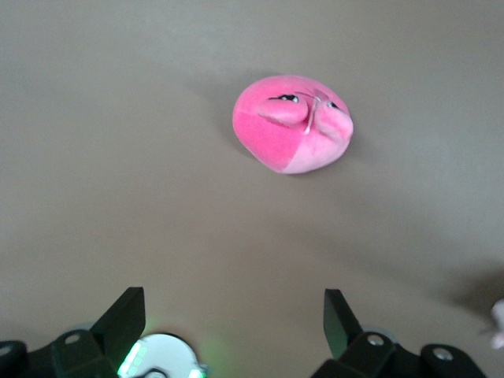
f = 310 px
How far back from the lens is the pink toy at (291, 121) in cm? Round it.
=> approx. 40 centimetres
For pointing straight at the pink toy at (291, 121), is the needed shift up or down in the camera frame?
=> up
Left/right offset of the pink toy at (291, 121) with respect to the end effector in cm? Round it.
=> right 6 centimetres
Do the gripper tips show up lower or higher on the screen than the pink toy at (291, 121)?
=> lower
